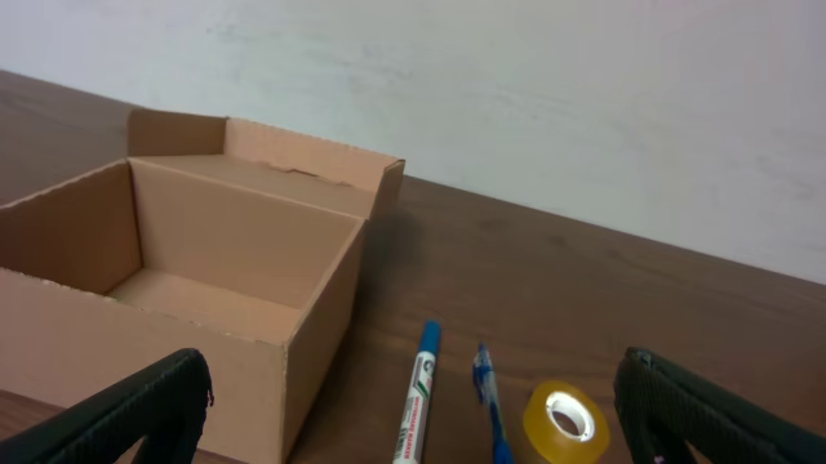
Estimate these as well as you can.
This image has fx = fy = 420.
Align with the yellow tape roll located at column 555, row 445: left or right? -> Right.
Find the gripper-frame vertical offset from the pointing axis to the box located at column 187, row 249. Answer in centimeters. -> Down by 8.3cm.
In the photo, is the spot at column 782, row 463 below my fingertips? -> Yes.
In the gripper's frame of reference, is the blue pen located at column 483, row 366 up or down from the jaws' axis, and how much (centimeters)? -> Down by 15.9cm.
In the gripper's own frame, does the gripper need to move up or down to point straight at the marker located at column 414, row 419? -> Down.
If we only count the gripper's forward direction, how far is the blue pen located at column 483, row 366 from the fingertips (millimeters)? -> 179mm.
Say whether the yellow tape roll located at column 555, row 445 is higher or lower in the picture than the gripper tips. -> Lower.
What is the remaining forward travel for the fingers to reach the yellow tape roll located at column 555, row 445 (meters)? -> 0.117m.
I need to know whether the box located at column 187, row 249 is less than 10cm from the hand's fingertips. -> No.
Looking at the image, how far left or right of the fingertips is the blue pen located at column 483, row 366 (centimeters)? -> Right by 5.6cm.
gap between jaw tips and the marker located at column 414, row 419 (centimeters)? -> 19.2cm.
